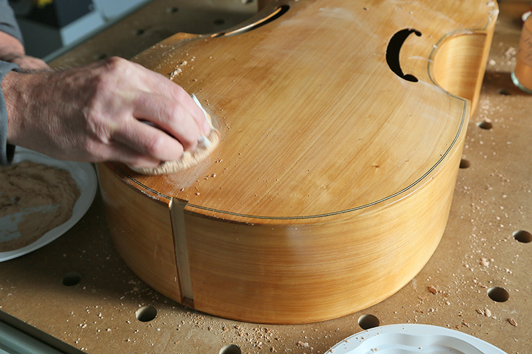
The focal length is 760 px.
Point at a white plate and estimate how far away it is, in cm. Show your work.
Location: (413, 341)
Edges: (330, 348), (505, 353)
Size in the image = √((505 − 330)² + (353 − 348)²) = 175 px
True size ≈ 14.9 cm
Distance = focal length × true size ÷ size in the image = 760 × 14.9 ÷ 175 = 64.7 cm
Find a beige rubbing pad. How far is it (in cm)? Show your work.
Location: (187, 155)
Edges: (150, 175), (217, 130)
Size in the image = √((217 − 150)² + (175 − 130)²) = 81 px
True size ≈ 7.0 cm
Distance = focal length × true size ÷ size in the image = 760 × 7.0 ÷ 81 = 65.7 cm
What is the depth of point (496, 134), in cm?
89.2
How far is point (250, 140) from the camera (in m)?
0.680
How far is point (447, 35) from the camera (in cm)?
84.1
